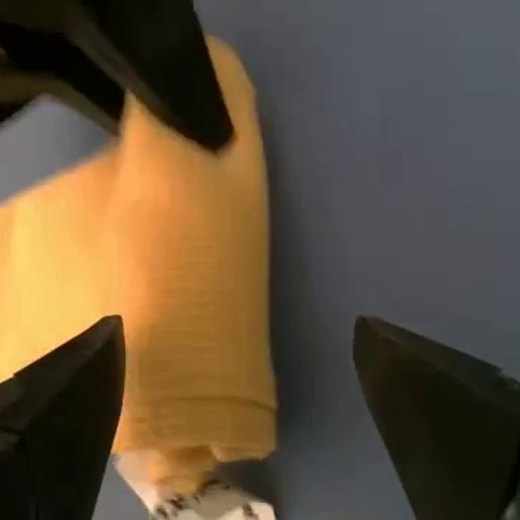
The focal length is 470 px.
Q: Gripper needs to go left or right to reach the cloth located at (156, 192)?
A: Left.
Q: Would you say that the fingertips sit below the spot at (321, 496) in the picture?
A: No.
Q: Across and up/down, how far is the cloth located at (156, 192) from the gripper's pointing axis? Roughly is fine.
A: Left by 2 cm / up by 3 cm.
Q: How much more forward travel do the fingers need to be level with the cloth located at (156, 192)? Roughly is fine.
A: Approx. 4 cm.
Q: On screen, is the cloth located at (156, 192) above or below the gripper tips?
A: Above.
